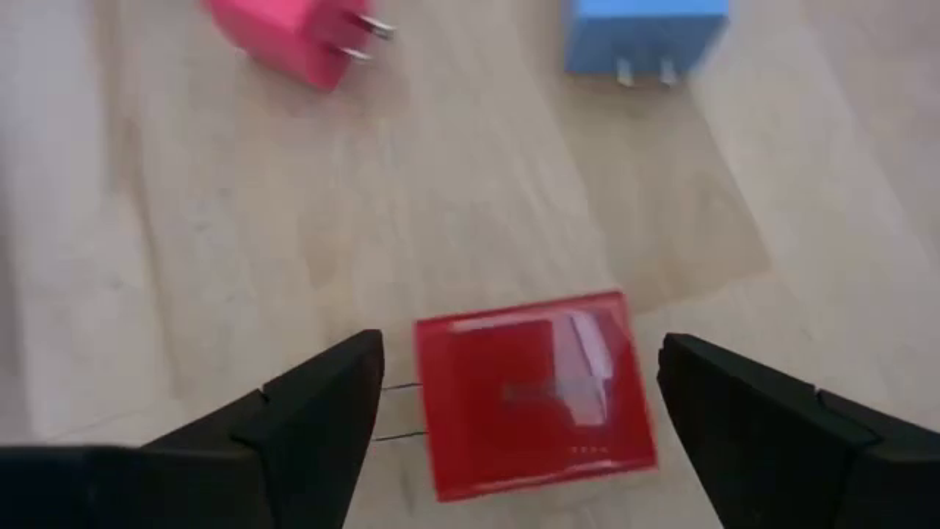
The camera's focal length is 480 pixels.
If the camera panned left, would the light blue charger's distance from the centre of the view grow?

yes

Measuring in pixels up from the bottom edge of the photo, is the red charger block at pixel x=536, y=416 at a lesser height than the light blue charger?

yes

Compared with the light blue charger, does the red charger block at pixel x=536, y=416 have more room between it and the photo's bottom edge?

no

